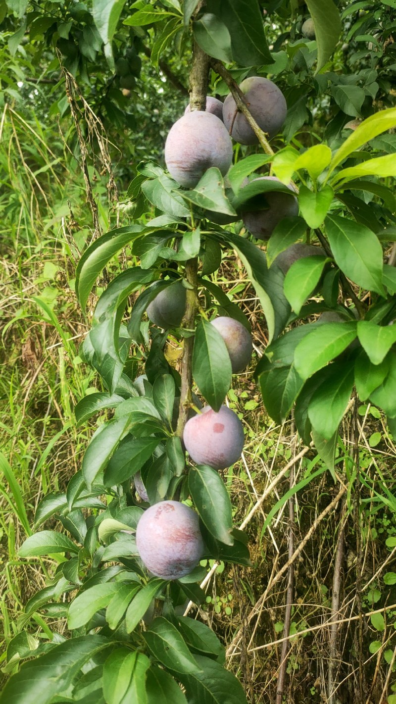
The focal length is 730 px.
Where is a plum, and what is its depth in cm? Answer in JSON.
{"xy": [197, 147], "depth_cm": 55.1}
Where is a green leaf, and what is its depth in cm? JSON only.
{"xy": [263, 281], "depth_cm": 55.3}
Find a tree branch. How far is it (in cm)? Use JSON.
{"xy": [193, 264], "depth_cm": 59.6}
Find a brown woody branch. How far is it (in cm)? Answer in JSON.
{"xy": [242, 104], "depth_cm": 58.2}
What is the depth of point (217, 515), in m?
0.555
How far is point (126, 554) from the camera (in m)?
0.632
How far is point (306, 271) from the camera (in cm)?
51.3
